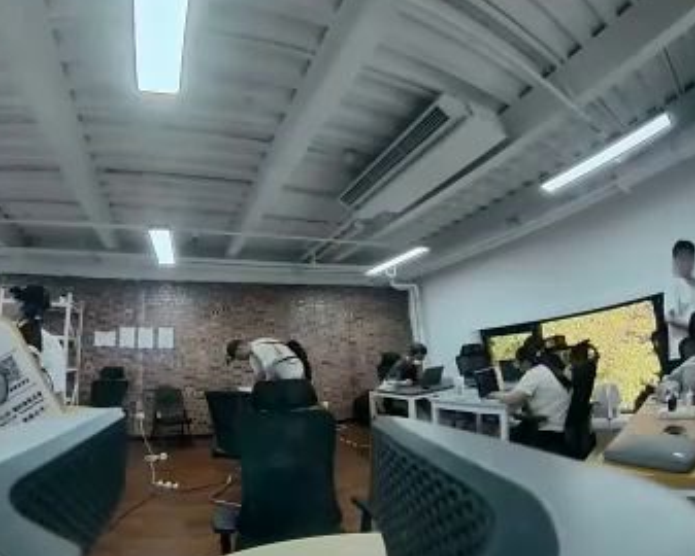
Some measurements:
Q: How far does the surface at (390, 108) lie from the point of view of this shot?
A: 221.5 centimetres.
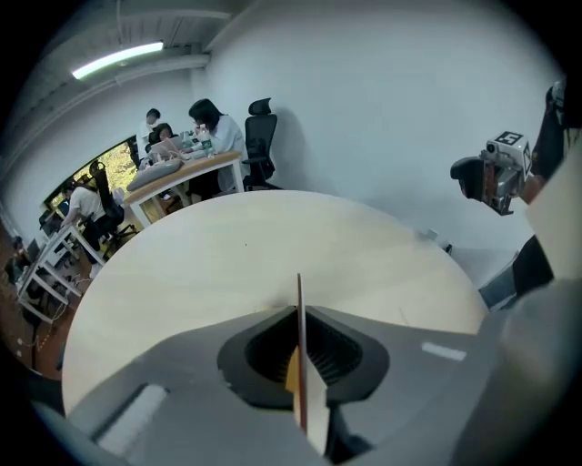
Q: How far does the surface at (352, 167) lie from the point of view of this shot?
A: 108.9 centimetres.
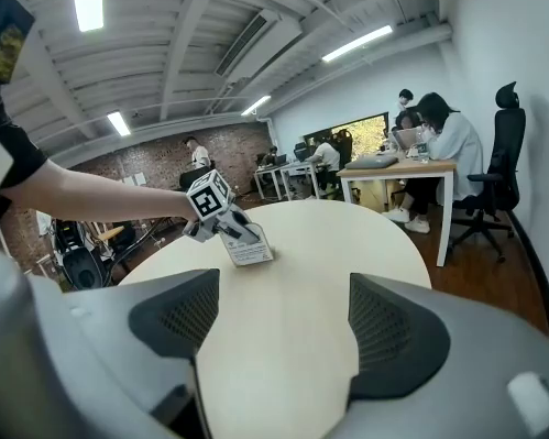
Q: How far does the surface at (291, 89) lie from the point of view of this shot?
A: 351.7 centimetres.
